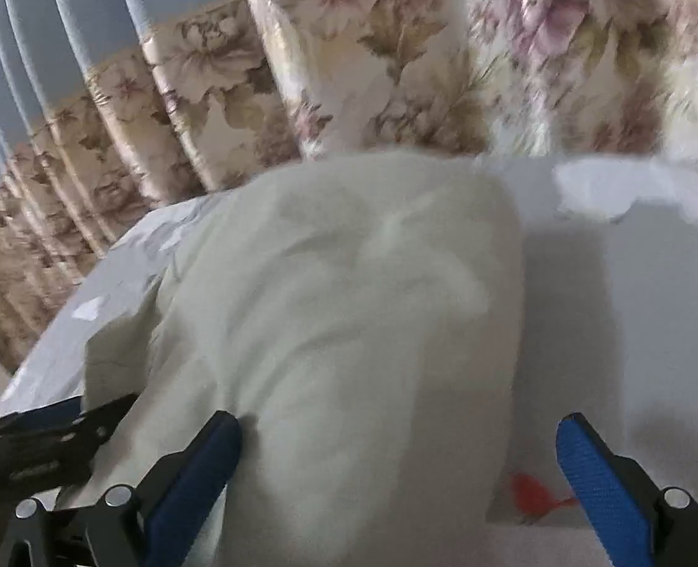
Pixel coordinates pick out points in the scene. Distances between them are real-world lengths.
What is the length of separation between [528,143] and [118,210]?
2.187ft

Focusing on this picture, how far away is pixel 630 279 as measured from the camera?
176mm

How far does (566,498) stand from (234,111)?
1.753 ft

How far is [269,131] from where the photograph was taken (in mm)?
514

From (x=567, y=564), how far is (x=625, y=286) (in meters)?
0.153

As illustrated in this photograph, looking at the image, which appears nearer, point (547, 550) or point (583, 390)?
point (547, 550)

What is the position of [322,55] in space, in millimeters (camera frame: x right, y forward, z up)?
(-33, 335, 228)

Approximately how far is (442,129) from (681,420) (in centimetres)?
42.0

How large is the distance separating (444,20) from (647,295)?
14.41 inches

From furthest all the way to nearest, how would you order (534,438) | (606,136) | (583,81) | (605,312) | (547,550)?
(606,136), (583,81), (605,312), (534,438), (547,550)

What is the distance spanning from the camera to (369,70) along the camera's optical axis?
0.363 meters

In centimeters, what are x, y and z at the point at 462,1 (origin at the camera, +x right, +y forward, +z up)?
(11.3, 32.7, 31.7)

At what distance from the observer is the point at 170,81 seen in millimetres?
397

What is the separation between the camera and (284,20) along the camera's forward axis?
0.308m

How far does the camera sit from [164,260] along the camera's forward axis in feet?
1.250

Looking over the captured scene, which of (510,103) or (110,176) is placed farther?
(110,176)

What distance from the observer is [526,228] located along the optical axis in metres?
0.238

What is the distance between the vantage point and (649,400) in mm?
124

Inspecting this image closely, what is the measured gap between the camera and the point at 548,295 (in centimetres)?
19.0

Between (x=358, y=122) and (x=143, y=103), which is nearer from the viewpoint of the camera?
(x=358, y=122)

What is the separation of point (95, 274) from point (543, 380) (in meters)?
0.536

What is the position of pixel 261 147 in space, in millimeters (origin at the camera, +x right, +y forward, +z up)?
(-129, 518, 195)

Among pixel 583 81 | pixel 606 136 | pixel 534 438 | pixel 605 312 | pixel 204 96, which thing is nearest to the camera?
pixel 534 438
